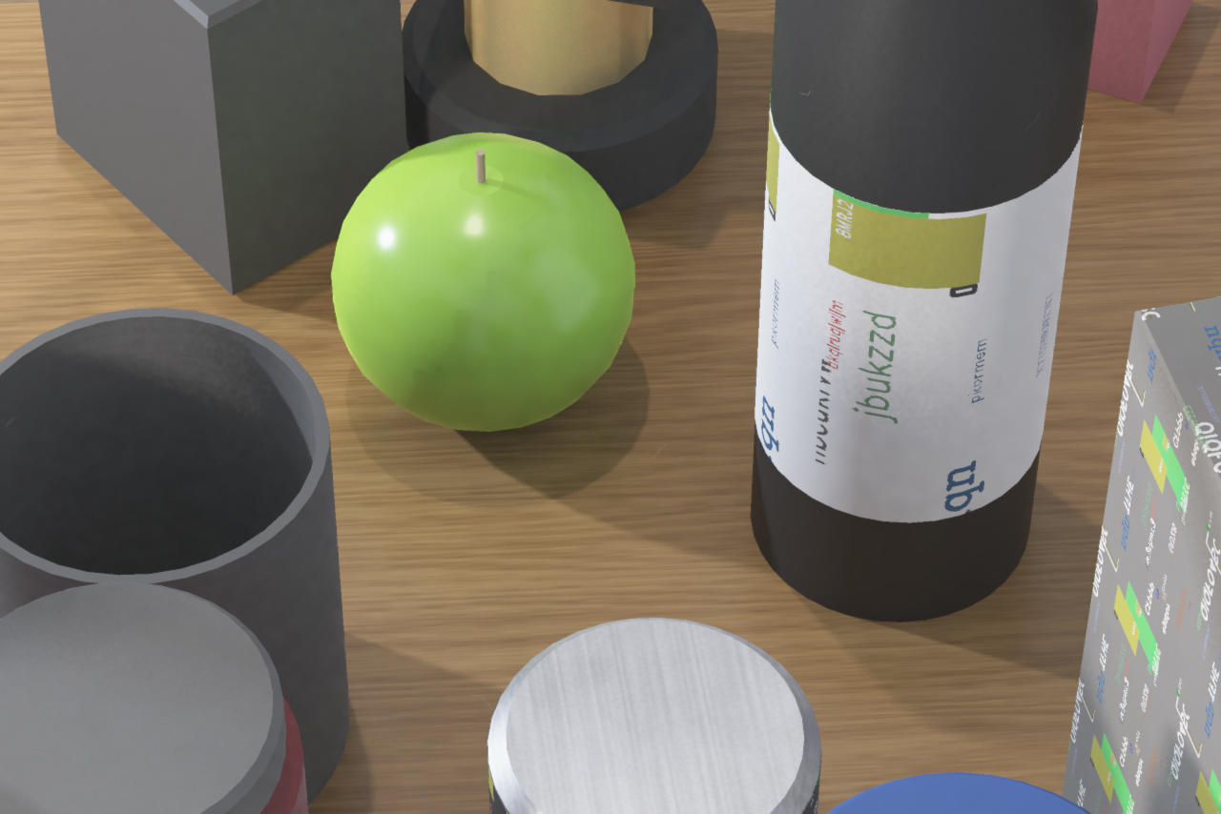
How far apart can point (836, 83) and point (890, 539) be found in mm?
152

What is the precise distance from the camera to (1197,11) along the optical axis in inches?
45.99

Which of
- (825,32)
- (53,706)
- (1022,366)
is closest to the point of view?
(53,706)

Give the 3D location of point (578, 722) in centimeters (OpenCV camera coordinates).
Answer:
(-0.7, 7.0, 83.5)

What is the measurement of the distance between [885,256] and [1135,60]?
25.3 cm

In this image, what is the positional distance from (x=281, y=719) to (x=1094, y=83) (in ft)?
1.47

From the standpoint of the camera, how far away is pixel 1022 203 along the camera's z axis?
2.938 feet

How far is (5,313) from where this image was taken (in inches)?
42.35

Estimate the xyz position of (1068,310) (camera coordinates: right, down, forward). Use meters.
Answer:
(0.131, -0.028, 1.079)

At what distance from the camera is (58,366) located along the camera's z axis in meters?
0.93

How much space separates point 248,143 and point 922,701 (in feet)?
0.80

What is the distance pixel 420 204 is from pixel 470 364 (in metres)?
0.04

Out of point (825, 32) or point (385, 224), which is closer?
point (825, 32)

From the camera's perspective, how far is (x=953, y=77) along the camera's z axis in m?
0.86

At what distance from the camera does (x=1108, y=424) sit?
1.05m

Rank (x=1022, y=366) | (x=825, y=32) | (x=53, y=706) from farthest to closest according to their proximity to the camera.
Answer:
(x=1022, y=366)
(x=825, y=32)
(x=53, y=706)

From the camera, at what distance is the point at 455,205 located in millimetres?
998

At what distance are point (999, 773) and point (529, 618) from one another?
0.431 ft

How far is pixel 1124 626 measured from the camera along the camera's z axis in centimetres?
83.9

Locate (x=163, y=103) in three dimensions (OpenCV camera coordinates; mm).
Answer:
(-125, -85, 1051)

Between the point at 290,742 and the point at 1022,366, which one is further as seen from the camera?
the point at 1022,366

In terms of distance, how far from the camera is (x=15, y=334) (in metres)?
1.07
